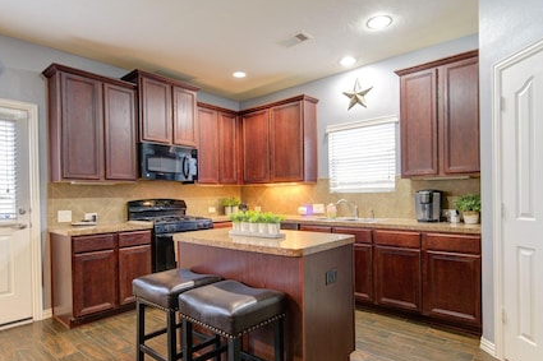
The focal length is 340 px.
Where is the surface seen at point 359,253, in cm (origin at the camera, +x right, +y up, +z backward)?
(93, -77, -348)

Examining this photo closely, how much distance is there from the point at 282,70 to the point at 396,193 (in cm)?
212

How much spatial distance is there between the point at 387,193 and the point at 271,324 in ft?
8.37

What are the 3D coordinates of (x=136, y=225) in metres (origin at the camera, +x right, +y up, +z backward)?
(-1.49, -0.50, -3.71)

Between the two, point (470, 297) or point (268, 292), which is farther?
point (470, 297)

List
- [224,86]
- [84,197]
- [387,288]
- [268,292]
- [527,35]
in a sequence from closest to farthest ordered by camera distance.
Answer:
[268,292], [527,35], [387,288], [84,197], [224,86]

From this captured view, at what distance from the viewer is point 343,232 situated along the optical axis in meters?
3.55

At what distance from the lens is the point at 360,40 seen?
11.7 feet

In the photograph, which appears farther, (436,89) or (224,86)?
(224,86)

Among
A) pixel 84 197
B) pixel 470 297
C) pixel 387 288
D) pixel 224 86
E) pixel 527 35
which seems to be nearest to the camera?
pixel 527 35

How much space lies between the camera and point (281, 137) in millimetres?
4753

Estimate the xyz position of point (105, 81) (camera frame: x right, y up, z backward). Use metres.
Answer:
(-1.80, 1.08, -3.75)

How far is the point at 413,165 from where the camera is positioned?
3471 mm

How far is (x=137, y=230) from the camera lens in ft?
12.0

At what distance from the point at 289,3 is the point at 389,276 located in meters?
2.66

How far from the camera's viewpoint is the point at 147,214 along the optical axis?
4351 millimetres

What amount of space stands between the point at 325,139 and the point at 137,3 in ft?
8.98

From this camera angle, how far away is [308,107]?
4638mm

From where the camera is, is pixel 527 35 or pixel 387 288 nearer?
pixel 527 35

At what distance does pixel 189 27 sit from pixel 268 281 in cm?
251

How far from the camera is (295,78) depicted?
187 inches

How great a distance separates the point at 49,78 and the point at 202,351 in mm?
3131

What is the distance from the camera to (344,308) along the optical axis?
223 cm
